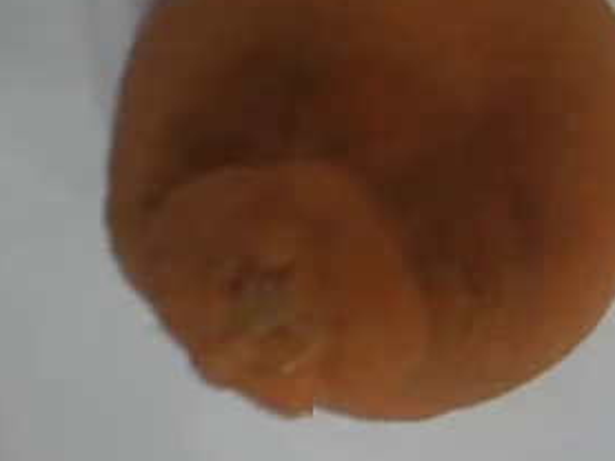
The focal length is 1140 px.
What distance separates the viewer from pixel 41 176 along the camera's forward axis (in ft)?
0.740

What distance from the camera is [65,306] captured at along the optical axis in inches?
9.25

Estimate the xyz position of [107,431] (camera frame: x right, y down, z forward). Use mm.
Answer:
(-41, 42, 244)

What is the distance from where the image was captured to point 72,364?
0.785 ft

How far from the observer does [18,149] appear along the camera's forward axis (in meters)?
0.225

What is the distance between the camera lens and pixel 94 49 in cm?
21.4

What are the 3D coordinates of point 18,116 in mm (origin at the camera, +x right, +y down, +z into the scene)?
(-55, -22, 222)

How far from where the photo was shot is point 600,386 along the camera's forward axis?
0.708ft

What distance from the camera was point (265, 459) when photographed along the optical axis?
0.240m

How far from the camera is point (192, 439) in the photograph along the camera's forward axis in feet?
0.790

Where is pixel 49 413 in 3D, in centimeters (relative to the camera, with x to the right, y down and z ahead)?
(-5.3, 3.8, 24.5)

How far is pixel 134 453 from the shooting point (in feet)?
0.802
